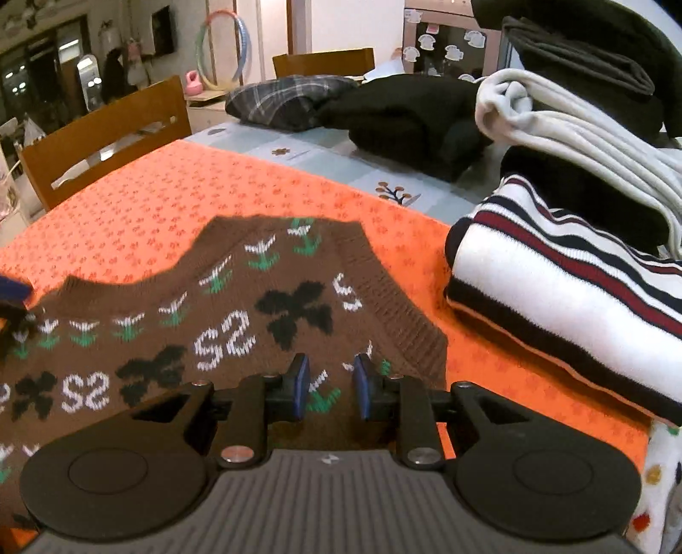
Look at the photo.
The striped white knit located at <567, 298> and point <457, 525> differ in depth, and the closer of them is point <457, 525>.
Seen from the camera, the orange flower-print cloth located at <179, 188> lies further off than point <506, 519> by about 13.5 inches.
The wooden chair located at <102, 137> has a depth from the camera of 19.7 inches.
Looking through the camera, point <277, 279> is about 8.1 inches away.
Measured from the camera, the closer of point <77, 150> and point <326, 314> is point <326, 314>.
